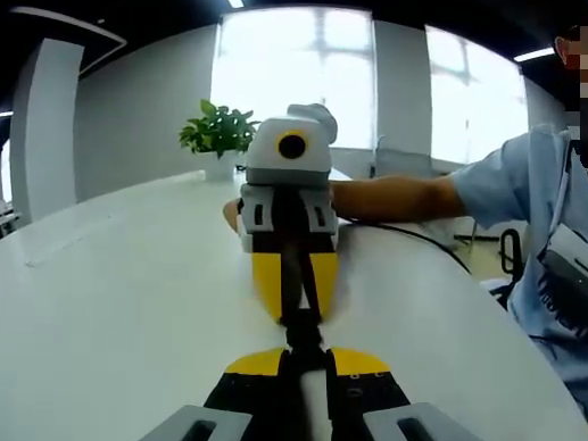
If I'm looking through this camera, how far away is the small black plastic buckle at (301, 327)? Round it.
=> 13 centimetres
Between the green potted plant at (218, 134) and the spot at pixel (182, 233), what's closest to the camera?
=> The spot at pixel (182, 233)
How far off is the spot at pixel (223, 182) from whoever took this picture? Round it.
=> 90 centimetres
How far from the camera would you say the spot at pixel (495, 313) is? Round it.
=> 14 centimetres
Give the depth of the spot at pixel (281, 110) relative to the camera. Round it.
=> 227 centimetres
